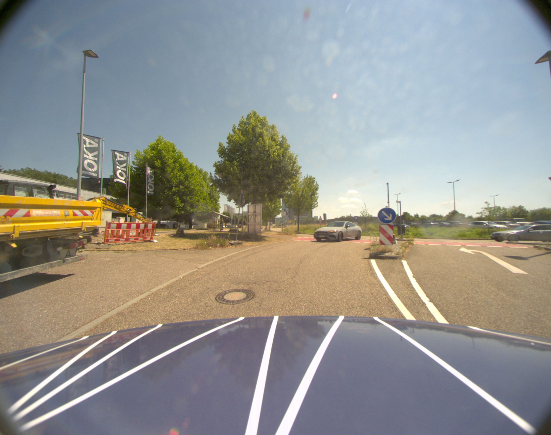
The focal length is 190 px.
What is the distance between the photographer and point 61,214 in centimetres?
409

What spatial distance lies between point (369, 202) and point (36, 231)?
8913 millimetres

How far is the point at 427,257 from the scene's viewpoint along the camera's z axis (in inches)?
345

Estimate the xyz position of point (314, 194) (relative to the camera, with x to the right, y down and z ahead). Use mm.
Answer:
(5866, -3859, 30157)

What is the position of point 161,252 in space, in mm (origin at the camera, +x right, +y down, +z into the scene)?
(-4960, 1409, 8352)

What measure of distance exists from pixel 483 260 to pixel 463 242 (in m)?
19.5

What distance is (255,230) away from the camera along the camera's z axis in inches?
548

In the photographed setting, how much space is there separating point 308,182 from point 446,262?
2501cm

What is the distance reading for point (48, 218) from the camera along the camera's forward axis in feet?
13.0

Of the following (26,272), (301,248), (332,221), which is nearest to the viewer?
(26,272)

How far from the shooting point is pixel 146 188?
21.3m

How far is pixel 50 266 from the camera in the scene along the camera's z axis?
4.24 meters

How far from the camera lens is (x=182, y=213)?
73.9 ft

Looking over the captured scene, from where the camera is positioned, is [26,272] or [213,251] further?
[213,251]

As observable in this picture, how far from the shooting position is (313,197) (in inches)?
1203

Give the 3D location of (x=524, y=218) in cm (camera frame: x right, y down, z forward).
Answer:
(9359, -63, 7304)

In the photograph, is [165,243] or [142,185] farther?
[142,185]

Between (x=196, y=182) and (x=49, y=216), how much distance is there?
66.0 feet

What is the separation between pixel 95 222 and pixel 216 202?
97.4 ft

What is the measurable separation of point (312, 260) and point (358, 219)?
30.8 metres

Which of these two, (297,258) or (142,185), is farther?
(142,185)

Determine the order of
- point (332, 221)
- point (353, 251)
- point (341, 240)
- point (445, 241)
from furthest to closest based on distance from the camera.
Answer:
1. point (332, 221)
2. point (445, 241)
3. point (341, 240)
4. point (353, 251)

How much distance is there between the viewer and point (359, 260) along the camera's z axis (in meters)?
7.77
